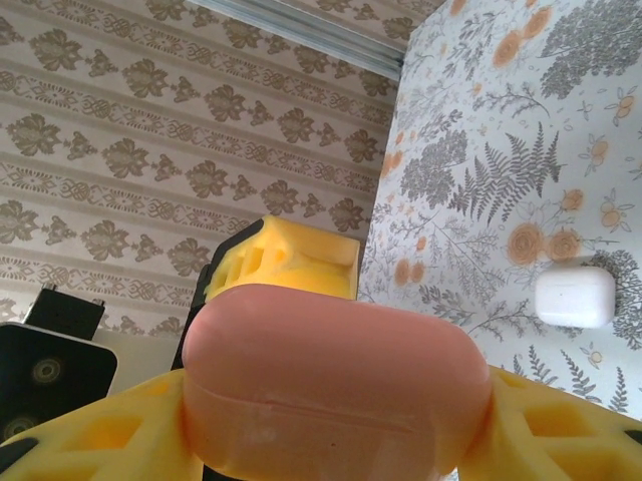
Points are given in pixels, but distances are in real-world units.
Measured point to point, point [260, 116] and point [63, 42] are 33.1 cm apart.
Measured point to point, point [383, 390] and point [145, 38] are 77.0 cm apart.
Measured point to point, point [459, 208] and point [315, 368] are 43.6 cm apart.
The range from the camera to point [63, 42] is 62.4 cm.
In camera coordinates, point [383, 390] has a depth of 6.6 cm.
The image puts point [260, 116] at a depth of 72.6 cm.
Point [145, 38] is at a depth of 66.3 cm.
Out of point [161, 92] and point [459, 208], the one further from the camera is point [161, 92].
